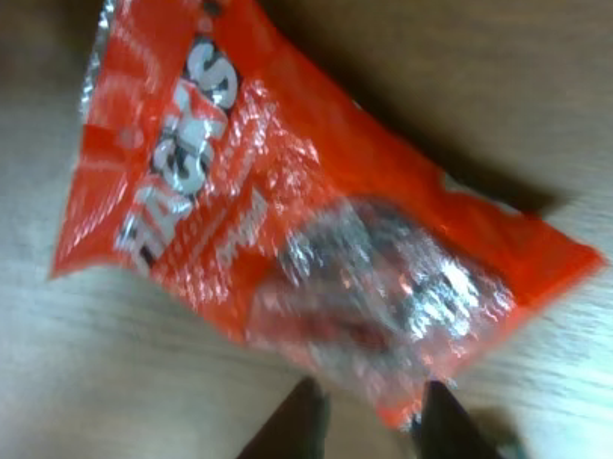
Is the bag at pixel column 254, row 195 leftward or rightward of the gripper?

Left, as far as I can tell.

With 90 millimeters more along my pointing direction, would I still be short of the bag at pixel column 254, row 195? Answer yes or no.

no

